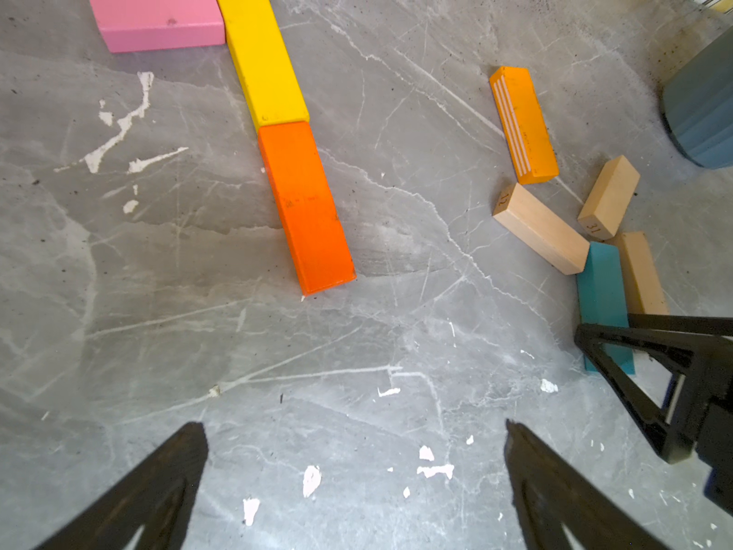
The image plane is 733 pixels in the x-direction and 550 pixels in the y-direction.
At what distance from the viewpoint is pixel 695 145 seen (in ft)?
1.058

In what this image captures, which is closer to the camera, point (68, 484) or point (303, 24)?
point (68, 484)

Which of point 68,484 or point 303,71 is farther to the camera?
point 303,71

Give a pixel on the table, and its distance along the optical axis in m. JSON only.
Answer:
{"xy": [49, 286], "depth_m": 0.128}

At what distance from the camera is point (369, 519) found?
0.161 meters

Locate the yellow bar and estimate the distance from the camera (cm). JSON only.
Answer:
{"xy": [266, 61], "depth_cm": 16.9}

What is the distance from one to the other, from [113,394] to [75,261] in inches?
2.35

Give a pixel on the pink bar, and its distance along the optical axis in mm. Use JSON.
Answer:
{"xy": [159, 23], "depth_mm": 151}

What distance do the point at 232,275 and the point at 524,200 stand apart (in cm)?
19.9

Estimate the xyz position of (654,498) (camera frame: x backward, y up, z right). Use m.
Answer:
(-0.237, -0.151, 0.207)

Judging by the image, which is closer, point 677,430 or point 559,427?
point 677,430

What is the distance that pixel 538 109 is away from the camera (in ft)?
0.812

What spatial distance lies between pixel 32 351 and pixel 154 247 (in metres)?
0.061

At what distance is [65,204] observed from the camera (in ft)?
0.444

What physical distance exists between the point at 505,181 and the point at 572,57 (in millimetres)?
168

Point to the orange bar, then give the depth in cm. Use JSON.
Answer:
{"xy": [306, 205], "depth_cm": 16.4}

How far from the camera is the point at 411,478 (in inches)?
6.79

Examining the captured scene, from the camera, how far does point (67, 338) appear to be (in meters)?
0.128

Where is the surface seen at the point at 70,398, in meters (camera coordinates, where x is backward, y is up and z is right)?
(-0.125, -0.049, -0.126)

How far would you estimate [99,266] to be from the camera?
136 mm

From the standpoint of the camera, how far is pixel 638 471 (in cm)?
23.6
